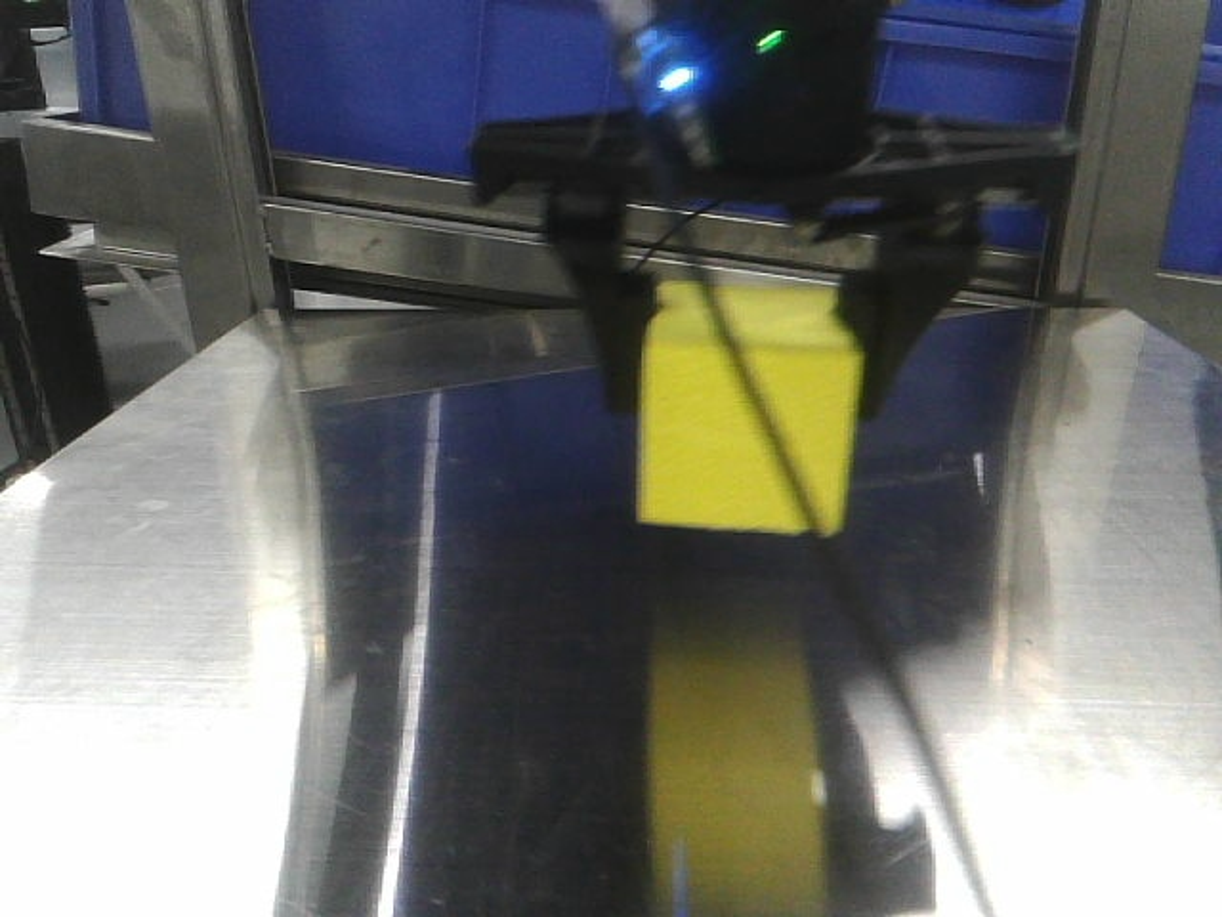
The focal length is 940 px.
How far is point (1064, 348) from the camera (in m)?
0.681
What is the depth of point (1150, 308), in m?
0.714
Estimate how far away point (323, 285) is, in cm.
76.6
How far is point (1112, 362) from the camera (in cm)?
68.0
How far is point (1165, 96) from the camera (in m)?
0.616
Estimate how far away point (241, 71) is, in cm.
66.3
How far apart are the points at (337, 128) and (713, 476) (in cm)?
59.3
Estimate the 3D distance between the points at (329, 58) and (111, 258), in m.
0.243
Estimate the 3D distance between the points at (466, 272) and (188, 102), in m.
0.216
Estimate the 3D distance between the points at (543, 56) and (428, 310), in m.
0.216
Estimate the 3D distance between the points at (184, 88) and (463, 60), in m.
0.204
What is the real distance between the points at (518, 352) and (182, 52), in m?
0.302
